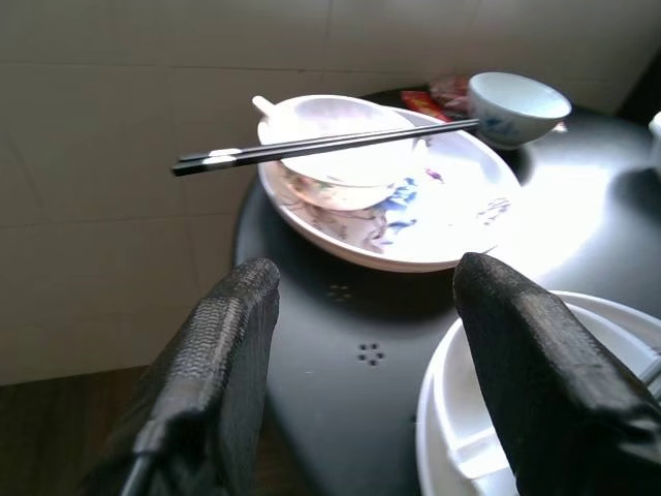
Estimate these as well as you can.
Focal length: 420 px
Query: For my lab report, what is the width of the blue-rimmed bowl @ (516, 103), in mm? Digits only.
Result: 98
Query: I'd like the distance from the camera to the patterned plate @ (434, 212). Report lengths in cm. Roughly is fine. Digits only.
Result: 35
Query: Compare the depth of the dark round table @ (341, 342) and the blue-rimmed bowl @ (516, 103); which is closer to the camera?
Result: dark round table
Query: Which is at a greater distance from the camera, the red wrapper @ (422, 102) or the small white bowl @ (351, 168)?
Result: red wrapper
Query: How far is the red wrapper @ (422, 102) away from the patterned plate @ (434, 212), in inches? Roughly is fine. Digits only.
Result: 8
